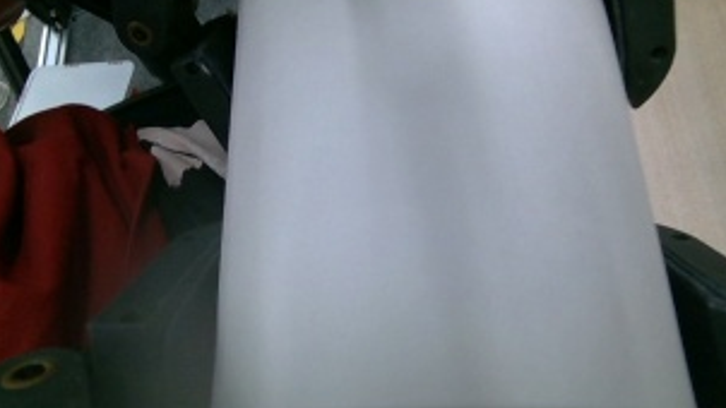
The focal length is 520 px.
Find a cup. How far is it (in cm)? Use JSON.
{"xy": [436, 193], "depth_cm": 6.1}
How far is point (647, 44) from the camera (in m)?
0.09
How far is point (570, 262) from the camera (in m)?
0.06
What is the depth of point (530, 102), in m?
0.07
